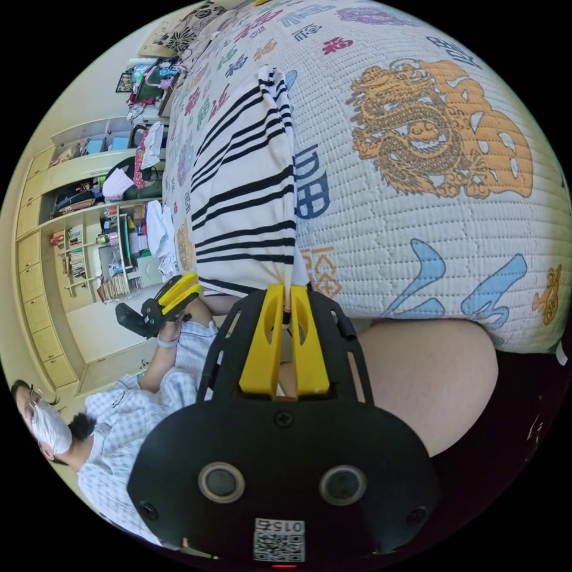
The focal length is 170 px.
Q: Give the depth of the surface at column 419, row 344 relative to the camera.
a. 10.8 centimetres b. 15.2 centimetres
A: a. 10.8 centimetres
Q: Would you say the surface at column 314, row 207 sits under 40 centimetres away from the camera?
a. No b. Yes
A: b. Yes
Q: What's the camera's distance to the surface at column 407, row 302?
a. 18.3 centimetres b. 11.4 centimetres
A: b. 11.4 centimetres
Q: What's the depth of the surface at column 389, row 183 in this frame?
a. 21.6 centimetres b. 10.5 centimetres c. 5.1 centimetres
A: b. 10.5 centimetres
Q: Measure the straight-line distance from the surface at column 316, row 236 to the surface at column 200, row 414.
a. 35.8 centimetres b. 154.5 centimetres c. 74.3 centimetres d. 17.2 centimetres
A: d. 17.2 centimetres
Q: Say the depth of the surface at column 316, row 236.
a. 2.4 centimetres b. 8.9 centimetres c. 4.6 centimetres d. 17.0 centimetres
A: d. 17.0 centimetres
